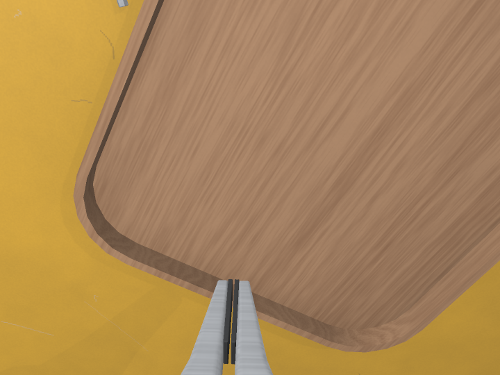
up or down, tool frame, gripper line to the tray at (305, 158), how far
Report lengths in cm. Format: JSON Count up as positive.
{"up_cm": 3.9}

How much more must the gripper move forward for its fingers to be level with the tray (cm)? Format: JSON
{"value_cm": 3.2}

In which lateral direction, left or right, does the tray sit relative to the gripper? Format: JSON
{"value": "right"}

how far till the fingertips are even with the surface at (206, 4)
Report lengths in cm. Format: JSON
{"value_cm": 3.3}

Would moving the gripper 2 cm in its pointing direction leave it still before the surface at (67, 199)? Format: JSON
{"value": true}

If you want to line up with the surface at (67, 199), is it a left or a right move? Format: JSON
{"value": "left"}

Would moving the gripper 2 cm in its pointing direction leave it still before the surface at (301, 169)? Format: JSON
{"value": true}

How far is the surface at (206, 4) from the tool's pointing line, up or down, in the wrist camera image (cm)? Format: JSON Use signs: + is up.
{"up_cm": 9.5}

